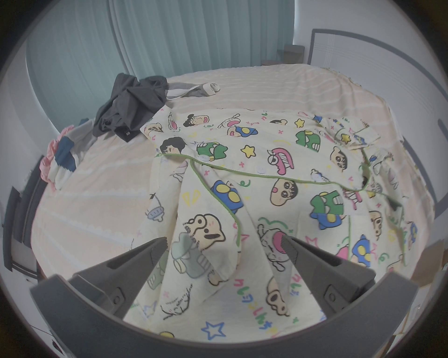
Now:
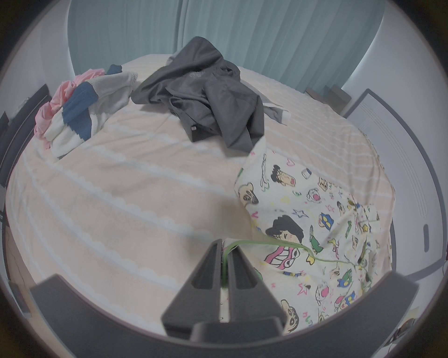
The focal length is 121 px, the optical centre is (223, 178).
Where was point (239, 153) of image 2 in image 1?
hidden
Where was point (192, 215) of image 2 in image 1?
[116, 182]
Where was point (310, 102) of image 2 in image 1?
[259, 69]
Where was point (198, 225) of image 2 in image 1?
[117, 187]
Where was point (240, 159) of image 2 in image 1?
hidden
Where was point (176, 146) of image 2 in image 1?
[117, 149]
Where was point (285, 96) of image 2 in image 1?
[225, 75]
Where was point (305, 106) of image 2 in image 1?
[250, 74]
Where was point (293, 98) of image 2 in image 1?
[236, 73]
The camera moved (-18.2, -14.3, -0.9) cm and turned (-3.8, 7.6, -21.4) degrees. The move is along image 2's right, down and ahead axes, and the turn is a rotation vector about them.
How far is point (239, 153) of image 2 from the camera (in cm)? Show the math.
In image 1: hidden, so can't triangulate
Depth by eye ~ 24.9 cm
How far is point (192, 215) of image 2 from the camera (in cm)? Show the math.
In image 1: (116, 182)
Lens distortion: too large to triangulate
Depth by eye ~ 17.1 cm
